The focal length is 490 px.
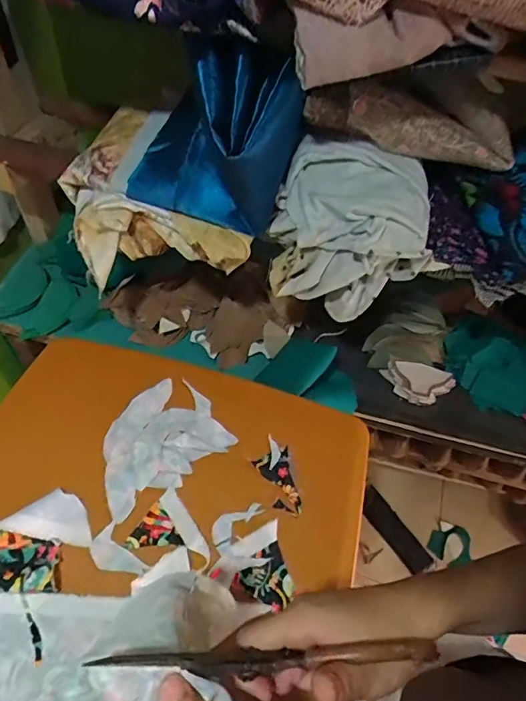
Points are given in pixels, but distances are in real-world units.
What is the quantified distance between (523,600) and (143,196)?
0.539 metres

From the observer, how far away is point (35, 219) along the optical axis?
90.0 centimetres

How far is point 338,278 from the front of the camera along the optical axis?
1.967ft

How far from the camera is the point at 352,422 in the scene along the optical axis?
25.06 inches

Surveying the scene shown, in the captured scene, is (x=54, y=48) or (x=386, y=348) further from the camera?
(x=54, y=48)

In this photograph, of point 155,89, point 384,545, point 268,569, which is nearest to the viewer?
point 268,569

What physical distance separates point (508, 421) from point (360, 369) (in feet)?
0.778

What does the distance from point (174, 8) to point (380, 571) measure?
1.177m

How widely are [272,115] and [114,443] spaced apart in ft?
1.381

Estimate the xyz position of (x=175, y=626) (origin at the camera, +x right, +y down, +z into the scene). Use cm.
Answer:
(-5.1, 16.1, 28.5)

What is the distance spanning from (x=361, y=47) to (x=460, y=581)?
1.487 ft

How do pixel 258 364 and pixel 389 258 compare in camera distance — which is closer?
pixel 389 258

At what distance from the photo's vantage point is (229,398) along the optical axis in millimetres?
668

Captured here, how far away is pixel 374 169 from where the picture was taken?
1.862ft

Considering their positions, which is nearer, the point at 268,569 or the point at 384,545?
the point at 268,569

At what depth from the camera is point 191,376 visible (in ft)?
2.214

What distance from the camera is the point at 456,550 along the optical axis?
1.232 meters

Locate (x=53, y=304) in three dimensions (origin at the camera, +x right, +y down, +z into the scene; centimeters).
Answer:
(-36.2, -7.9, 84.5)

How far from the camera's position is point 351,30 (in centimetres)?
43.7

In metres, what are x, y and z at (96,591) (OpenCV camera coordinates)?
(-0.174, 0.251, 0.509)

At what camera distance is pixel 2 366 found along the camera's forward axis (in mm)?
996

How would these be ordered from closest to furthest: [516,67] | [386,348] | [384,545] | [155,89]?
[516,67]
[155,89]
[386,348]
[384,545]

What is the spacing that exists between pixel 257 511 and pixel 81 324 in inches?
18.47
